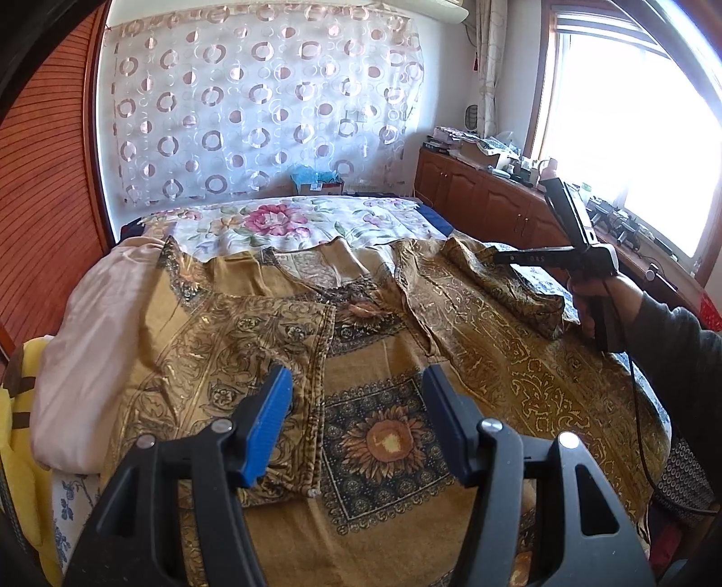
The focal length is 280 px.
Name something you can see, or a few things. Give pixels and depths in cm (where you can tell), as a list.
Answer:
- slatted wooden wall [41,190]
- bed [388,212]: 127.0 cm
- low wooden cabinet [479,190]: 156.6 cm
- mustard-gold garment [384,357]: 23.0 cm
- bright window [632,136]
- sheer curtain [253,104]: 138.6 cm

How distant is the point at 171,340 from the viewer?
7.16 inches

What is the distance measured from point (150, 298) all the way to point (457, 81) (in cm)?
256.0

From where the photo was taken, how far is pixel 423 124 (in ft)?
6.145

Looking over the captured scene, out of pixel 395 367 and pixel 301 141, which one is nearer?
pixel 395 367

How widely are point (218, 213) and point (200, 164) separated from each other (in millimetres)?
823

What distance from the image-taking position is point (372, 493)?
5.66 inches

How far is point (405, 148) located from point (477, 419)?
7.484 feet

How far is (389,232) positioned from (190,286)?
93.3cm

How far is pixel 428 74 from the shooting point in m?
1.593

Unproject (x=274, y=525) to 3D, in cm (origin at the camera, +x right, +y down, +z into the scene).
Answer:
(-4.9, 13.2, 11.6)

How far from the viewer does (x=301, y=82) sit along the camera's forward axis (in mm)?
1399

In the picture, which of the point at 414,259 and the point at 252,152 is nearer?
the point at 414,259

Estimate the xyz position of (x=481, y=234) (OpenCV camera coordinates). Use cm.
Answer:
(78.8, -42.2, 162.1)

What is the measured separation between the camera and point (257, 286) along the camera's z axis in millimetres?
287

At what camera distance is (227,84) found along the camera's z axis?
1.224m

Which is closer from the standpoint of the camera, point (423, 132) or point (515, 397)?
point (515, 397)

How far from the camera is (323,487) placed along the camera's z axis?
5.66 inches
